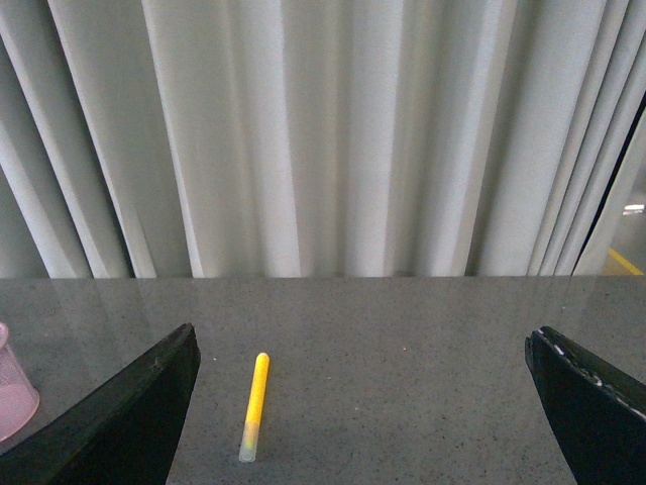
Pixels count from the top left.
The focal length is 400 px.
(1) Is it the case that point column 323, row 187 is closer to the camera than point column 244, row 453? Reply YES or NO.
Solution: NO.
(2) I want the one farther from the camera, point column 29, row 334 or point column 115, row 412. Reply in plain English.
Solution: Point column 29, row 334 lies farther out.
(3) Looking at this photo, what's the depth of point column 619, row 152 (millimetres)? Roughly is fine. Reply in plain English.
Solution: Close to 545 millimetres.
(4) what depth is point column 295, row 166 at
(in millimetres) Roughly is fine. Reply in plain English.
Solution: Point column 295, row 166 sits about 580 millimetres away.
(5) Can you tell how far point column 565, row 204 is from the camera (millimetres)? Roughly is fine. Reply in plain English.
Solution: Depth: 595 millimetres.
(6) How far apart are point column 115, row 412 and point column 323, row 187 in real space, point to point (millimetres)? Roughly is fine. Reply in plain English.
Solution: Around 585 millimetres.
